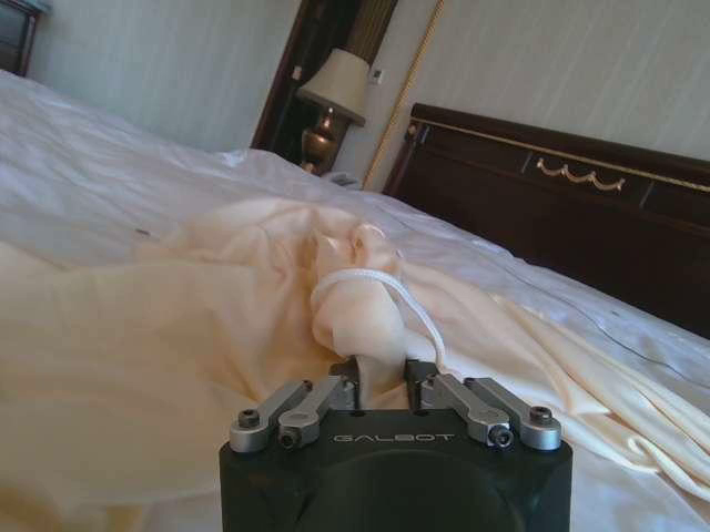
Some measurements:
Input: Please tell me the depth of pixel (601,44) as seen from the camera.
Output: 69 in.
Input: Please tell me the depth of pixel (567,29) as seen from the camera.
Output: 74 in.
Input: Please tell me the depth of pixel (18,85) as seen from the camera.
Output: 42 in.
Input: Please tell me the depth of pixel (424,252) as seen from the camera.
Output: 34 in.
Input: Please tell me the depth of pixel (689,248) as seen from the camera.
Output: 55 in.
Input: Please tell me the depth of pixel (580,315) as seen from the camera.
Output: 29 in.
